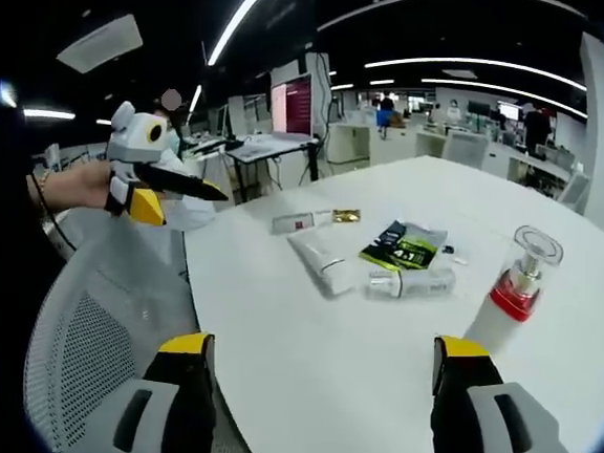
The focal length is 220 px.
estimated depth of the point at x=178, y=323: 25 cm.
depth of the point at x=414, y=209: 49 cm.
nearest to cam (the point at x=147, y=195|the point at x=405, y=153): The point at x=147, y=195.
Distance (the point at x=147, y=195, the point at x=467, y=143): 199 cm.
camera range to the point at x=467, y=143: 133 cm.
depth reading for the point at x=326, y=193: 63 cm.
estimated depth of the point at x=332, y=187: 67 cm.
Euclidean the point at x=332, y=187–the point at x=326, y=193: 6 cm.
